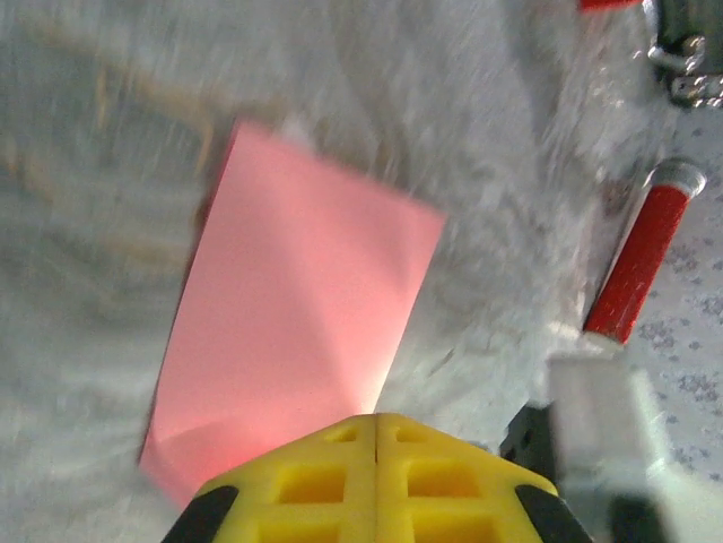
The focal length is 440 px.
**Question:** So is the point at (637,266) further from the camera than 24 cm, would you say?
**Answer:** Yes

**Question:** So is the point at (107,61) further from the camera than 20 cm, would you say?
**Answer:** No

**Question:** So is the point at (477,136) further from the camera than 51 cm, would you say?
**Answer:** No

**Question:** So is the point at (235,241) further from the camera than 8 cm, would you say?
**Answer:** Yes

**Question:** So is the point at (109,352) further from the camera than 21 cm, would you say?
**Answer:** No

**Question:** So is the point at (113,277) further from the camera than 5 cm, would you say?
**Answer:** Yes

